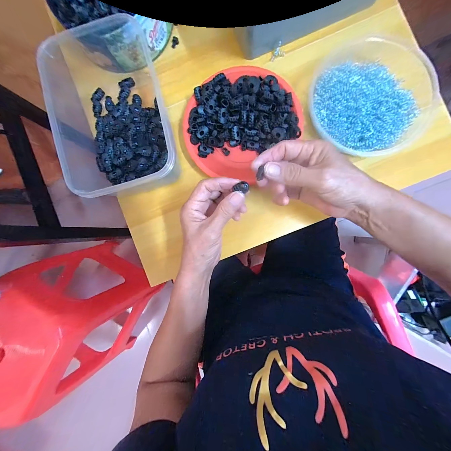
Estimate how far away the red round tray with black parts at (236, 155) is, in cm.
32.5
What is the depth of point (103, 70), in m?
0.272
